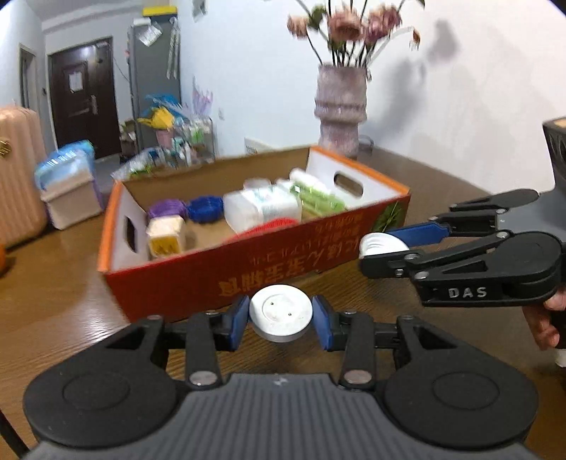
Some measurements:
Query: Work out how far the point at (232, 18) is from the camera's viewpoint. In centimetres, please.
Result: 121.3 cm
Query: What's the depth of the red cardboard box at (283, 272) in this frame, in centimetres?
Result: 24.3 cm
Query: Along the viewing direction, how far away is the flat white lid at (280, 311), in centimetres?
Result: 14.8 cm
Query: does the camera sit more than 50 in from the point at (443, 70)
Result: No
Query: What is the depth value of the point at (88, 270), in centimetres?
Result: 26.5 cm
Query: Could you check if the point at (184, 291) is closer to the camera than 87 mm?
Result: No
